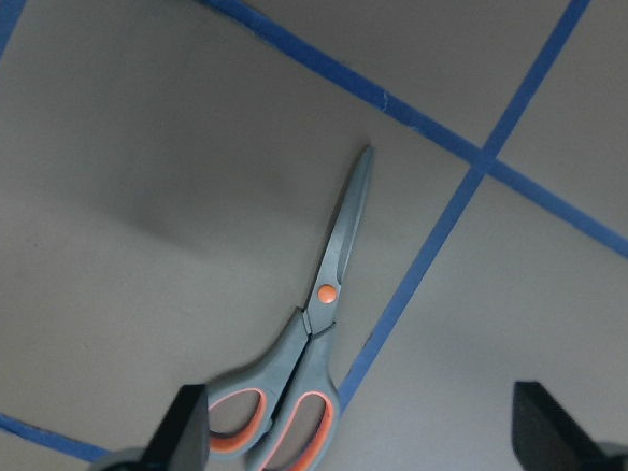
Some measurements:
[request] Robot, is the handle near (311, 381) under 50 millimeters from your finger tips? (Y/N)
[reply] N
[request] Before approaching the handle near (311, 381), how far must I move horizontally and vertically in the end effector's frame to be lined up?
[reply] left 16 millimeters / down 47 millimeters
